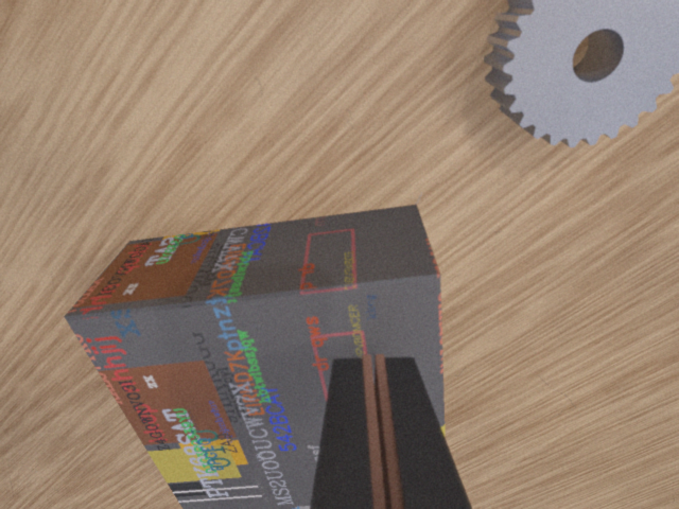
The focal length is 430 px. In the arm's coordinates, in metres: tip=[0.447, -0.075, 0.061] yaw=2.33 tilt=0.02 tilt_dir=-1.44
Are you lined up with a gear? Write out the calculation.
Gear: at (605, 69)
Spot straight below the gripper: (370, 354)
Offset right in the picture: about 0.054 m
Offset up in the picture: about 0.062 m
Picture right, in the arm's axes = (cos(yaw), sin(yaw)) = (cos(2.33), sin(2.33)) = (-0.688, 0.725)
Picture up, in the arm's axes = (-sin(yaw), cos(yaw)) = (-0.725, -0.688)
Move = offset right * picture right + offset up * picture up = 0.054 * (-0.688, 0.725) + 0.062 * (-0.725, -0.688) = (-0.082, -0.004) m
New position = tip + move = (0.447, -0.075) + (-0.082, -0.004) = (0.365, -0.079) m
Distance to move = sqrt((-0.082)^2 + (-0.004)^2) = 0.082 m
Lined up (within 0.02 m)? 0.082 >= 0.02, so no
